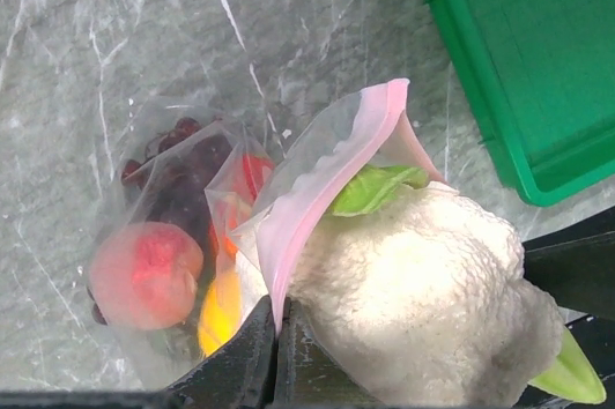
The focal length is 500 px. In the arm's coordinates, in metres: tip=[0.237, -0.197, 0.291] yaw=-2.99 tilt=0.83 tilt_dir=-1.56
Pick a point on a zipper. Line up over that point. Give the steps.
Zipper: at (338, 184)
Where the gripper would land: (249, 246)
Gap right in the picture ≈ 0.014 m
Gap up in the picture ≈ 0.036 m
Picture right, in the arm's axes = (cos(yaw), sin(yaw)) = (cos(-2.99), sin(-2.99)) = (-0.989, -0.151)
Picture up, in the arm's axes = (-sin(yaw), cos(yaw)) = (0.151, -0.989)
Move = gap right × picture right + gap up × picture up = 0.014 × (-0.989, -0.151) + 0.036 × (0.151, -0.989) = (-0.008, -0.038) m
Target = tip + move = (0.237, -0.197) + (-0.008, -0.038) = (0.229, -0.235) m
Length of the move = √((-0.008)² + (-0.038)²) = 0.039 m
Lined up to begin with (within 0.02 m)? 0.039 ≥ 0.02, so no
